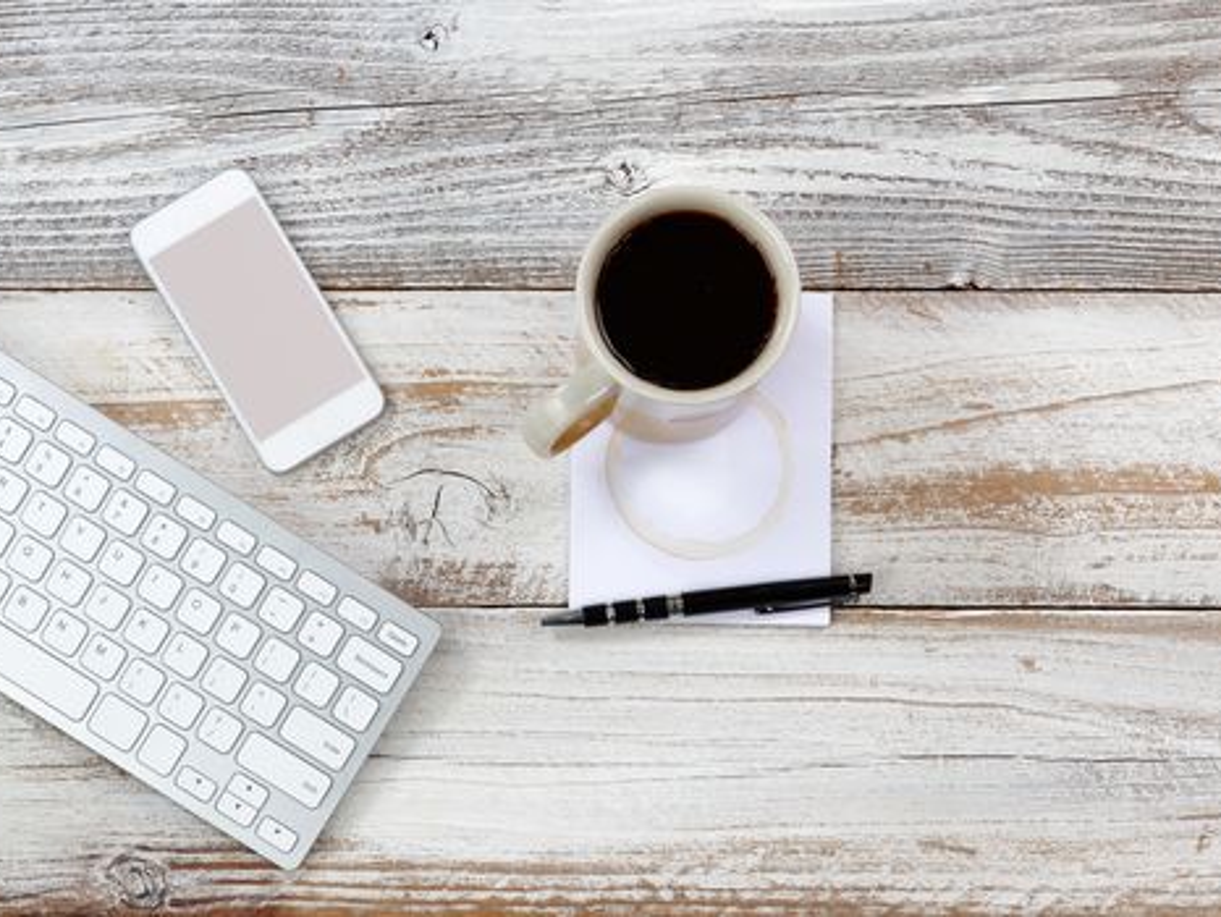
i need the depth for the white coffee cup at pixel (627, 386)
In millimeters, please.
681
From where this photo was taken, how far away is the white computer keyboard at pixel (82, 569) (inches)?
30.9
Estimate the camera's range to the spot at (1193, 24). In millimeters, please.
800
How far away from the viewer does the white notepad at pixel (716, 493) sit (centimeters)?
78.4
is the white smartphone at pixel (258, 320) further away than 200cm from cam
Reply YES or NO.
NO
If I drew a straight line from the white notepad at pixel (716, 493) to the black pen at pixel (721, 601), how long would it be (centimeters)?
4.5
